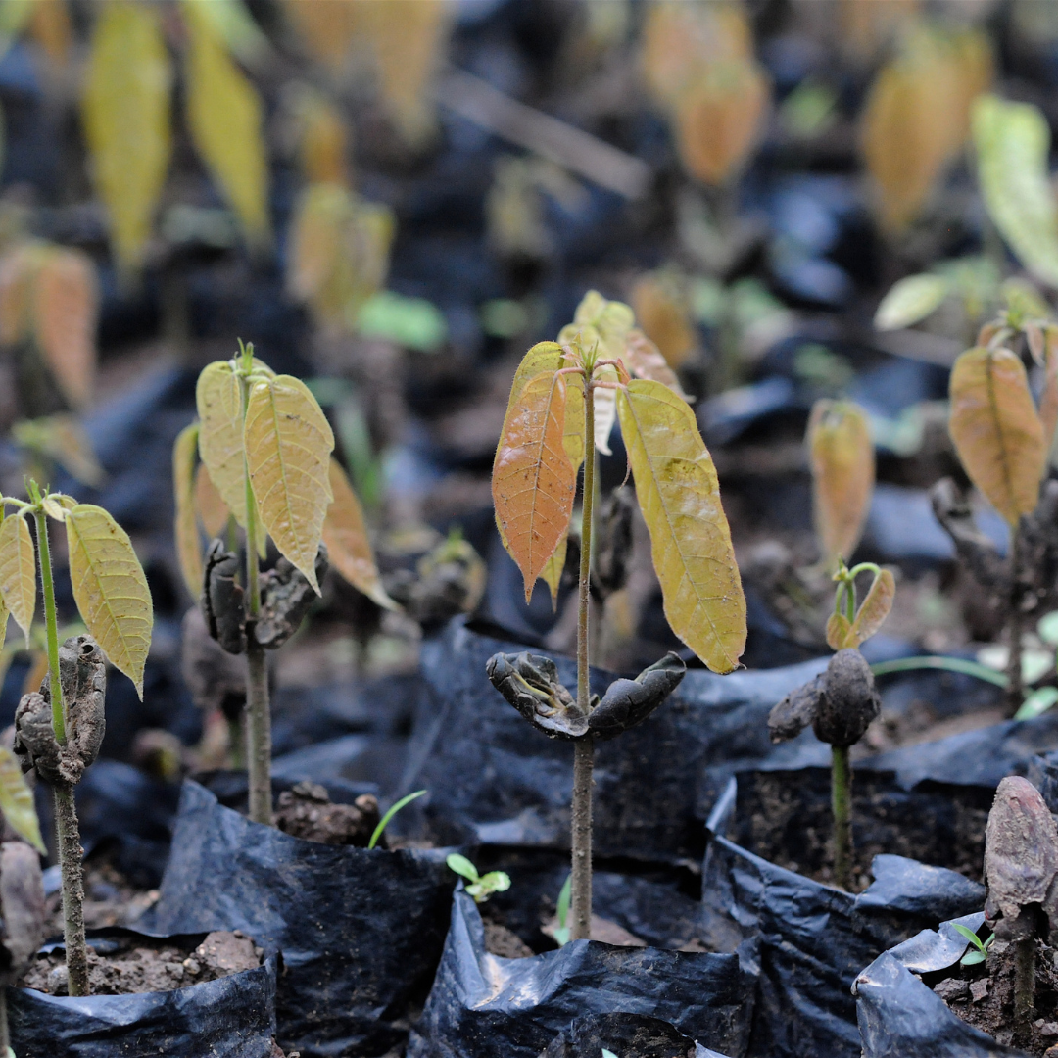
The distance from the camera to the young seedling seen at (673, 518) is 48.8 cm.
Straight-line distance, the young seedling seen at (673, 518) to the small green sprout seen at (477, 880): 16.1 cm.
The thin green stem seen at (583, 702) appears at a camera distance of 51.5 cm.
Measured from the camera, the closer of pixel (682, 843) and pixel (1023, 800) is pixel (1023, 800).
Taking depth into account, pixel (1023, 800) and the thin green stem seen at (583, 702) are 13.5 cm apart.
